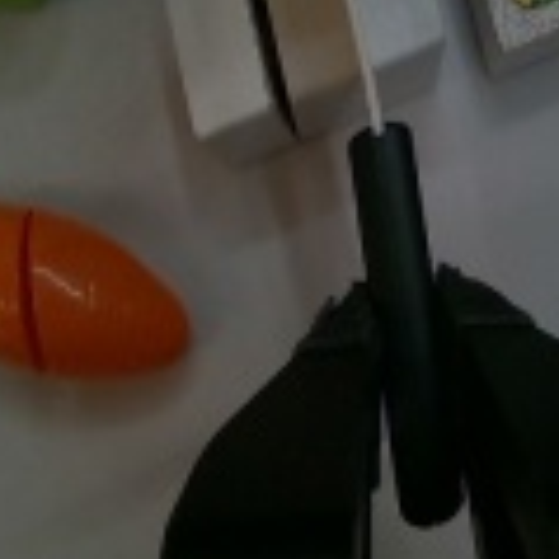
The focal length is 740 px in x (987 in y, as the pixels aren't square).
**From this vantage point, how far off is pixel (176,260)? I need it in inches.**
11.0 inches

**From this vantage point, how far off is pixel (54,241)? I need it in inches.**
10.2 inches

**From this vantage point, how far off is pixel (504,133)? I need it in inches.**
10.1 inches

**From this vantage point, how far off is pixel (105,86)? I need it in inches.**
11.4 inches

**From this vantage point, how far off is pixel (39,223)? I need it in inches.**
10.3 inches

